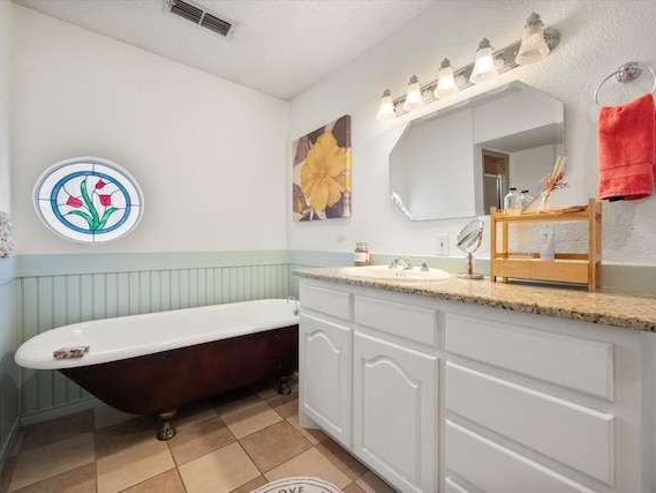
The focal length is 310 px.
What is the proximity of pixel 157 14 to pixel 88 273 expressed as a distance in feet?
5.60

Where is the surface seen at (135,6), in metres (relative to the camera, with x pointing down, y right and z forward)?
(-1.43, -1.15, 1.83)

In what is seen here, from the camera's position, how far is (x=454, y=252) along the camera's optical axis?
1670 mm

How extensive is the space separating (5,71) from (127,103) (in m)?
0.61

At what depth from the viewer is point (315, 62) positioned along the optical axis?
2.36 metres

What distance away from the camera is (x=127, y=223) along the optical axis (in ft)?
7.50

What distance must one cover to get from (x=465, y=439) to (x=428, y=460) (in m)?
0.20

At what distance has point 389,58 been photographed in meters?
2.04

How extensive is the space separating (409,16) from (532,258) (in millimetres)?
1603

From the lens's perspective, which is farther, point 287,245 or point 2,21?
point 287,245

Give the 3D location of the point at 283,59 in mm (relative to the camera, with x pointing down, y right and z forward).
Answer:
(-1415, -341, 2326)

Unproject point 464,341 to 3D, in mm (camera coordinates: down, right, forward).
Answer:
(313, 449, 1011)

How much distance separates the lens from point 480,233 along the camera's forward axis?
4.85 ft

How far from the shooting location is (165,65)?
234cm

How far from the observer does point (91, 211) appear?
217cm

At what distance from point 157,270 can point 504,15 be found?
8.68 ft

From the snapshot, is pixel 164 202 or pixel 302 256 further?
pixel 302 256

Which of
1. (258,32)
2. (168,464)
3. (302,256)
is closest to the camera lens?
(168,464)

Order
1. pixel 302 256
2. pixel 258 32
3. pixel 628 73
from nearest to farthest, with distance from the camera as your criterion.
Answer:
pixel 628 73 → pixel 258 32 → pixel 302 256

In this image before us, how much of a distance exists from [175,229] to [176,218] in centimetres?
8

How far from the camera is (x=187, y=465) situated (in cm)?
150

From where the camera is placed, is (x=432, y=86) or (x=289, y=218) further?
(x=289, y=218)

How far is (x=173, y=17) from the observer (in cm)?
191
